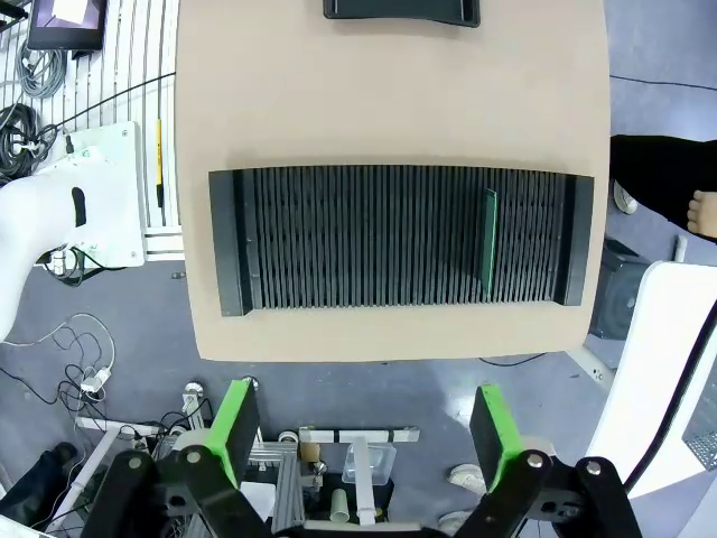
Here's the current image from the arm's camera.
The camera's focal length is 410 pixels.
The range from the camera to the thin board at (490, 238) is 441 mm.
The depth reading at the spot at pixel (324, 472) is 1684 mm.
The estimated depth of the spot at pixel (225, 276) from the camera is 462 mm.
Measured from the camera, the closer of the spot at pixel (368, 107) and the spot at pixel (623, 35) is the spot at pixel (368, 107).
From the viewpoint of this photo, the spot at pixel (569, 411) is 1736 mm away.
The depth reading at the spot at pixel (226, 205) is 440 mm.
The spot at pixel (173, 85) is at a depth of 544 mm.
